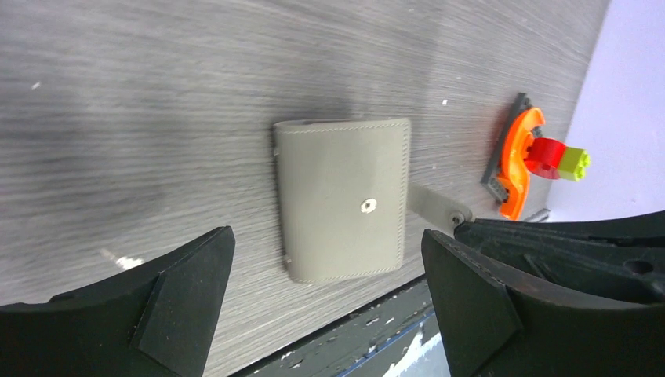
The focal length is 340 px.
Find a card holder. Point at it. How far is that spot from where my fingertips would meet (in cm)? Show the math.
Where the fingertips would meet: at (325, 231), depth ≈ 14.9 cm
Card holder: at (343, 159), depth ≈ 19.1 cm
Forward = object depth - fingertip depth = 19.1 - 14.9 = 4.2 cm
Right of the fingertips ≈ 0.9 cm
Down from the fingertips ≈ -3.5 cm
Distance = √(forward² + right² + down²) = √(4.2² + 0.9² + (-3.5)²) = 5.5 cm
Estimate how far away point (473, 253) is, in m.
0.108
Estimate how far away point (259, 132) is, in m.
0.187
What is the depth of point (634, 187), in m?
0.634
